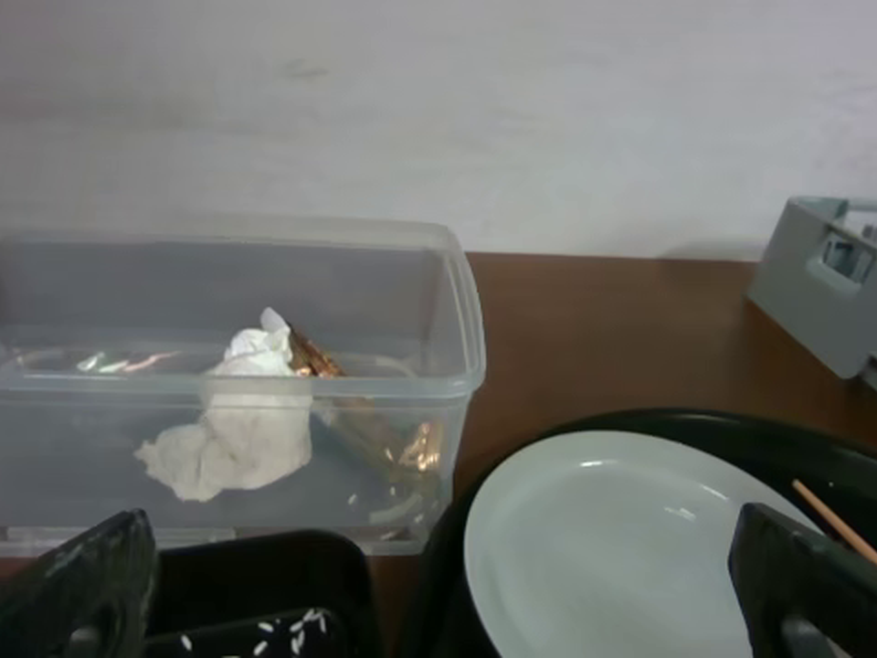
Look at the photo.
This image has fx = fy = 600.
How far do I shift left or right to line up with the box seen at [48, 337]? Tell me briefly.
Best guess: 0.280 m left.
What is the depth gap between the gripper fingertips and the box seen at [48, 337], along the approach direction only? Tell me briefly.
Estimated 0.295 m.
